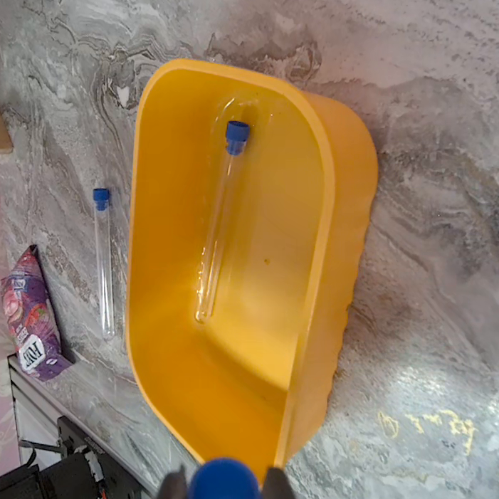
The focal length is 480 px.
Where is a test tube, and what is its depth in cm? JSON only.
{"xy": [238, 131], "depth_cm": 32.9}
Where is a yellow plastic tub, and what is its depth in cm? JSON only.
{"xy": [233, 374], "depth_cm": 38.4}
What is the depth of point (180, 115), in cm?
33.4
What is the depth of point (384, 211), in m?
0.27
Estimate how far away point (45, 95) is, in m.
0.58
